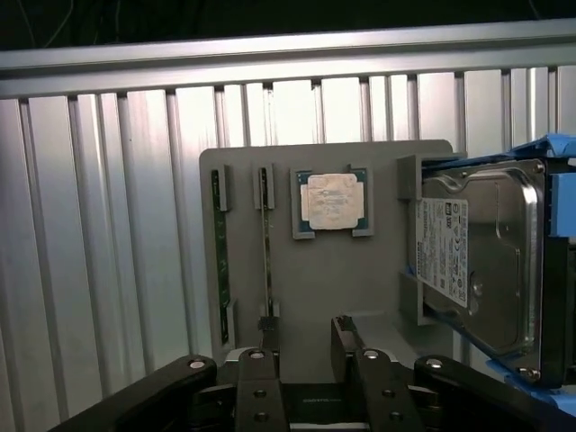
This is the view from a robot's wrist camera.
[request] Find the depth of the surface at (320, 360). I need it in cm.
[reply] 29.9
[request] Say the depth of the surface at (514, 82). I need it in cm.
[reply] 29.4
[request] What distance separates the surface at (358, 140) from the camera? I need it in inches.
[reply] 11.6
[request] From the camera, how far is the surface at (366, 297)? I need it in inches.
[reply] 11.7
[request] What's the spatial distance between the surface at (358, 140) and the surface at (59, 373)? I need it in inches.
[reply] 12.9
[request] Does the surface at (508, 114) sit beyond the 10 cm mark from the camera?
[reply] Yep.
